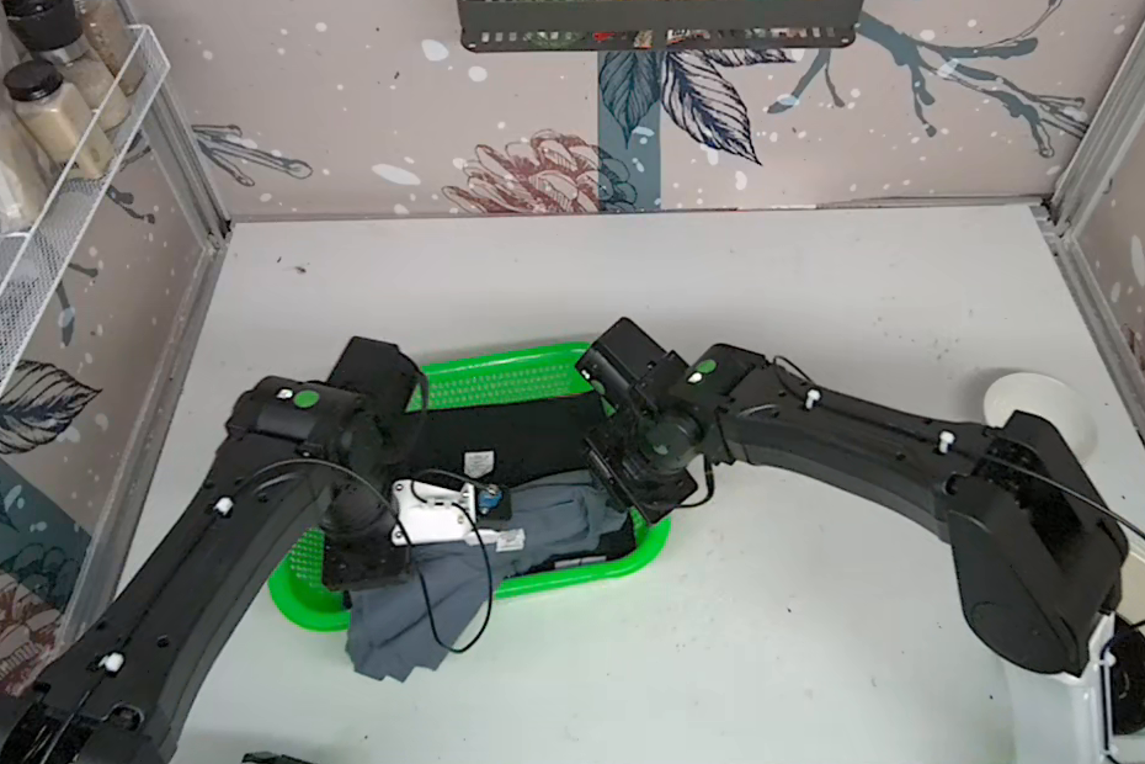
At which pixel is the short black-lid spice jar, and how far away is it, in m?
(51, 107), 0.767 m
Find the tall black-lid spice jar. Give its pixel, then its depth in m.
(46, 16), 0.793 m
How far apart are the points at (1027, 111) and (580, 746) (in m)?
0.96
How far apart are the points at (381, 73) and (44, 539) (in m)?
0.64
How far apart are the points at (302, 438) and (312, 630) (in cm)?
32.9
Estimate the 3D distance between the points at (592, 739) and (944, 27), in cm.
89.6
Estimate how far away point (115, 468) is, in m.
1.04
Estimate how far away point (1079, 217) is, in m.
1.25
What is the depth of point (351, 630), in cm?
74.2
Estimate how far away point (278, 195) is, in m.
1.25
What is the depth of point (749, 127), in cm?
121.7
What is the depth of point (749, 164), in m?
1.24
